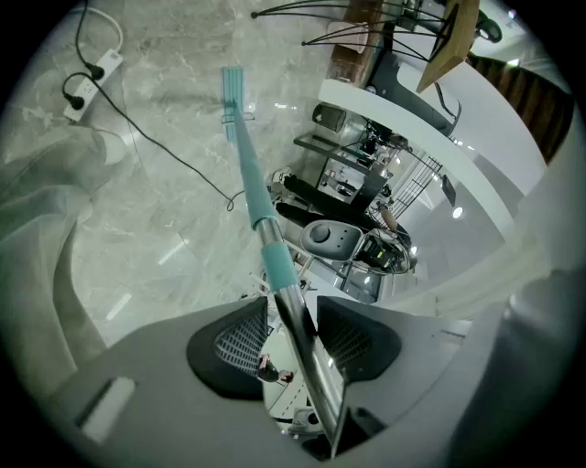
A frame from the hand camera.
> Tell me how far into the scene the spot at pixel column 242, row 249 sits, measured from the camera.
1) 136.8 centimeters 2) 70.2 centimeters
1)
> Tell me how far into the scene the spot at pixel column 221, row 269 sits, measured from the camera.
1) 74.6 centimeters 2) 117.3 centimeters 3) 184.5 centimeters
2)
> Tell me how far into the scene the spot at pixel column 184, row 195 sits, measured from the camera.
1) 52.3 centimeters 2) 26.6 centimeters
1)
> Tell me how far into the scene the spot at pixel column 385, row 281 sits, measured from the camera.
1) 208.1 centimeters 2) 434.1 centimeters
2)
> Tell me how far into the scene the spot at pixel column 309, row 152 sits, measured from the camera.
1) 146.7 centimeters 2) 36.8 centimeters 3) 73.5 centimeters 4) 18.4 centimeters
1)
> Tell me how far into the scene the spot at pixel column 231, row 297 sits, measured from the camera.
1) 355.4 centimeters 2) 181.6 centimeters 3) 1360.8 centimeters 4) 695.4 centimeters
2)
